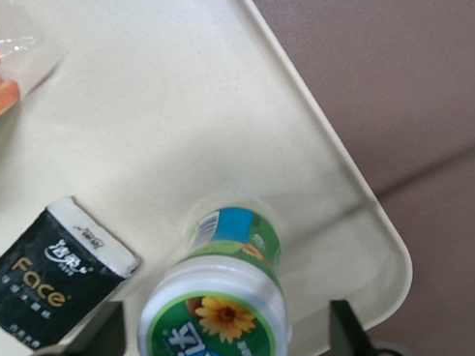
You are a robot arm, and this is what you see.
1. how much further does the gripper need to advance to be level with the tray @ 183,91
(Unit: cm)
roughly 4.6 cm
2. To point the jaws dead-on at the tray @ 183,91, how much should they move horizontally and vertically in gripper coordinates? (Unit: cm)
2.6 cm left, 9.3 cm up
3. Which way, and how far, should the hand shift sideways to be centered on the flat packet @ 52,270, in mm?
93 mm left
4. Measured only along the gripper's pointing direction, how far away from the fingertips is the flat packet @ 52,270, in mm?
roughly 34 mm
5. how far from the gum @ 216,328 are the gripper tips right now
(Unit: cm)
roughly 2.4 cm
